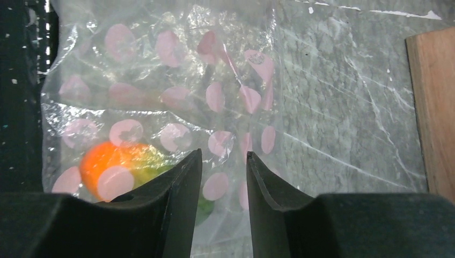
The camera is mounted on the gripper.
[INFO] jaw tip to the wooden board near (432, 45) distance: 301 mm
